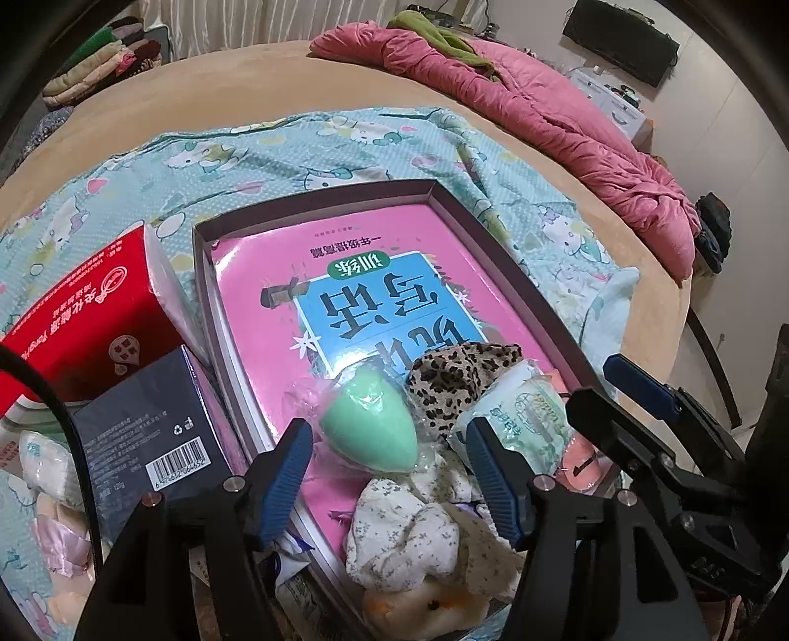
[request] The green sponge seen at (371, 423): how wide, in centimetres? A rough figure will do. Answer in a sentence.
[reply] The physical width of the green sponge seen at (371, 423) comes out to 5 cm.
[request] how far between the tray seen at (314, 205) and the green sponge seen at (371, 423)
Answer in centimetres. A rough figure will do. Answer in a sentence.
[reply] distance from the tray seen at (314, 205) to the green sponge seen at (371, 423) is roughly 19 cm
[request] Compute the norm of the vector from the pink book seen at (355, 276) to the dark box seen at (144, 434). Answer in centimetres. A rough figure will do. Answer in a sentence.
[reply] As the crow flies, the pink book seen at (355, 276) to the dark box seen at (144, 434) is 17 cm.
[request] Determine whether the dark box seen at (144, 434) or the pink book seen at (355, 276) is closer to the camera. Answer in a sentence.
[reply] Between the dark box seen at (144, 434) and the pink book seen at (355, 276), the lens is nearest to the dark box.
[request] Which has the larger distance to the camera, the green sponge seen at (371, 423) or the tray seen at (314, 205)? Answer in a sentence.
[reply] Checking the green sponge seen at (371, 423) against the tray seen at (314, 205), the farther from the camera turns out to be the tray.
